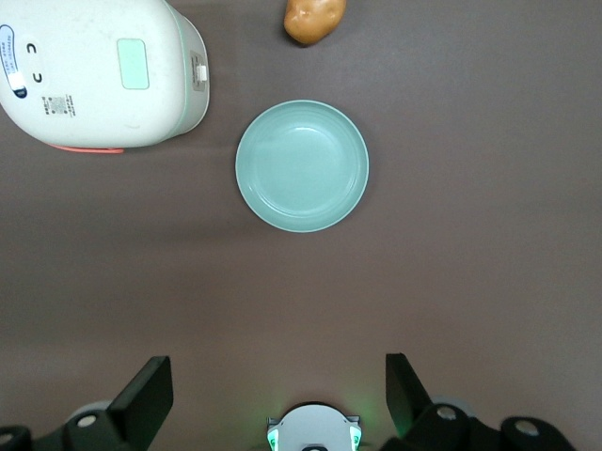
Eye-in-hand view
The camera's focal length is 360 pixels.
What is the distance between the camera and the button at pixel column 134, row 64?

34.4 cm.

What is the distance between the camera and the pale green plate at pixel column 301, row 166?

55.5 cm.

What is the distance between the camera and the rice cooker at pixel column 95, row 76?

34.6 cm.

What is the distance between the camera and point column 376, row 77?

52.0 cm.

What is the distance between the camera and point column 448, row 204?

58.1 cm.

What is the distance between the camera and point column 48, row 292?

62.4 cm.

